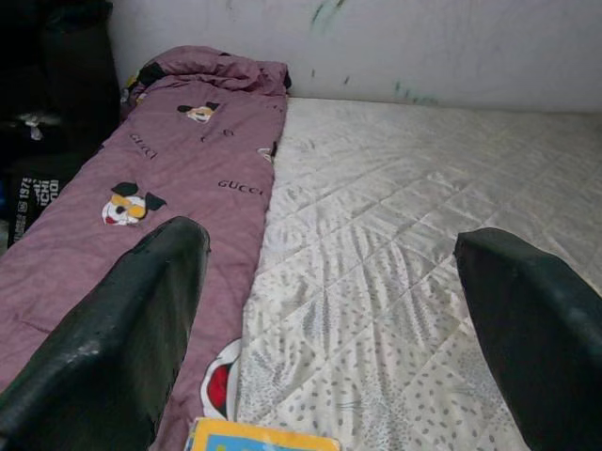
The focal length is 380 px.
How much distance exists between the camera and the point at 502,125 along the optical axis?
125.0 cm

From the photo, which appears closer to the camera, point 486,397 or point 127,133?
point 486,397

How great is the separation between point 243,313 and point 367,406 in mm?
212

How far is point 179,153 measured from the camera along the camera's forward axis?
34.69 inches

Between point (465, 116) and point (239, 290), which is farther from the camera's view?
point (465, 116)

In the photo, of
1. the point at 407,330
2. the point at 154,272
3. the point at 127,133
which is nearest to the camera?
the point at 154,272

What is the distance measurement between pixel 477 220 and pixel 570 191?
0.323 metres

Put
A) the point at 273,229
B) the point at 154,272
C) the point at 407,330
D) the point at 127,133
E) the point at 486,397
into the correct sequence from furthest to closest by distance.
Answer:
the point at 127,133
the point at 273,229
the point at 407,330
the point at 486,397
the point at 154,272

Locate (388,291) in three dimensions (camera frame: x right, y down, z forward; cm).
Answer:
(13.6, 11.4, 61.2)

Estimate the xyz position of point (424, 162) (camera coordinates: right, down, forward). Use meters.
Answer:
(0.314, -0.152, 0.986)

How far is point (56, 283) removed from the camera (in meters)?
0.562

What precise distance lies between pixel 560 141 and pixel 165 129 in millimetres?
1165

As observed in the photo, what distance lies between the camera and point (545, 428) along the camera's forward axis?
6.8cm

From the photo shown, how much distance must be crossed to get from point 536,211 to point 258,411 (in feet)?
2.381

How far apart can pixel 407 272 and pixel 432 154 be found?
0.490m

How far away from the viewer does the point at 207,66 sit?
1184mm

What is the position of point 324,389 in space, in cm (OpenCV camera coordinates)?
(2.6, 21.0, 47.4)

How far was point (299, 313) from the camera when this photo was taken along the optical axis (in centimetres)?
56.7

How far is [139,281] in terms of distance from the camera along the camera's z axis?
6.6 cm

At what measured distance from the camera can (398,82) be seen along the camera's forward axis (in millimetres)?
1319

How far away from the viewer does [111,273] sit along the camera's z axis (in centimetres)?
6.8

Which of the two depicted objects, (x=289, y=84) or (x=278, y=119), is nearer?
(x=278, y=119)

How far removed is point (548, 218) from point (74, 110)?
3.962 ft
